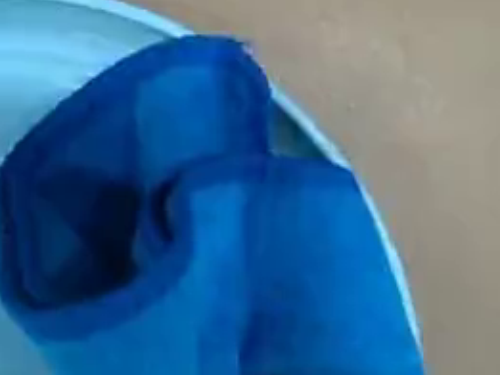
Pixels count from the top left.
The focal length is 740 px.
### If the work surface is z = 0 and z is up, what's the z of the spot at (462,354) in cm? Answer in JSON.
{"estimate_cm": 0.0}

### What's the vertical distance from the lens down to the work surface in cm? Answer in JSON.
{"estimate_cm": 19.3}

